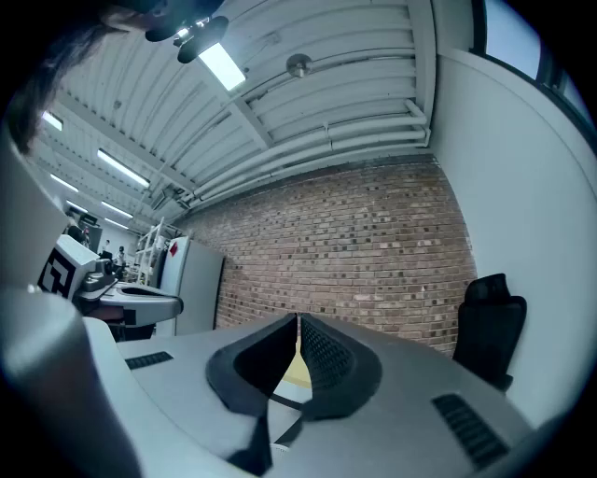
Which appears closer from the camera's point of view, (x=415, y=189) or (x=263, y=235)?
(x=415, y=189)

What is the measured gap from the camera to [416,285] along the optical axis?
88.3 centimetres

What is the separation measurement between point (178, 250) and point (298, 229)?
1369 millimetres

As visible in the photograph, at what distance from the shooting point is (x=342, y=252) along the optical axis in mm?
1217

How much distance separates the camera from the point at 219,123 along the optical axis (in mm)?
1371

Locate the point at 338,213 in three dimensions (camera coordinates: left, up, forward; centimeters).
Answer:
(-39.7, 29.7, 136.1)

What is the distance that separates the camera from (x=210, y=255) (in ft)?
5.144

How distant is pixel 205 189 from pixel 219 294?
1.713m

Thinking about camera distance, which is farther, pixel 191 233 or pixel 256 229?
pixel 191 233

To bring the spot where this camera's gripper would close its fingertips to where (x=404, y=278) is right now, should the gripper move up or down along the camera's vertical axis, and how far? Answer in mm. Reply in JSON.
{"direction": "down", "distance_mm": 227}

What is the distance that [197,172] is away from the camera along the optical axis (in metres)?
2.157

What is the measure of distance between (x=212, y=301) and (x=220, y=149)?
2.160 m

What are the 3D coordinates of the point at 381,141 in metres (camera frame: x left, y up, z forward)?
(-0.896, 1.091, 1.188)

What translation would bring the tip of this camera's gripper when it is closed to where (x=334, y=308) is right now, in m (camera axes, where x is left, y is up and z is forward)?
(-0.306, -0.490, 0.984)

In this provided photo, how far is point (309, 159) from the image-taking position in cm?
156.1

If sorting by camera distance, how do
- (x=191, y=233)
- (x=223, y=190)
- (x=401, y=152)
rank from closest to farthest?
(x=401, y=152) < (x=223, y=190) < (x=191, y=233)

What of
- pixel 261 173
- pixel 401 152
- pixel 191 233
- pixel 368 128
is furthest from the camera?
pixel 191 233

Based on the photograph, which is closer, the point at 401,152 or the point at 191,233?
the point at 401,152

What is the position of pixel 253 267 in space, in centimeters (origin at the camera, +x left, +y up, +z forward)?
(52.0, -28.1, 156.9)

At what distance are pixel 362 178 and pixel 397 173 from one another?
0.392m

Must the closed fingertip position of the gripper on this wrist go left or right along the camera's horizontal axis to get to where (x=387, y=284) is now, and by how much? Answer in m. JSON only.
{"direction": "right", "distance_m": 0.712}

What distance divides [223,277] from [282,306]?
3.189 feet

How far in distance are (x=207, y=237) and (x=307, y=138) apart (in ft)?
7.099

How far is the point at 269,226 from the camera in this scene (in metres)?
1.675

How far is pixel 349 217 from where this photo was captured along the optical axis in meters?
1.297

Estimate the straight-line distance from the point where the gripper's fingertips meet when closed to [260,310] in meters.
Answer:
1.457

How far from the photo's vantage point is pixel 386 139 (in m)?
1.083
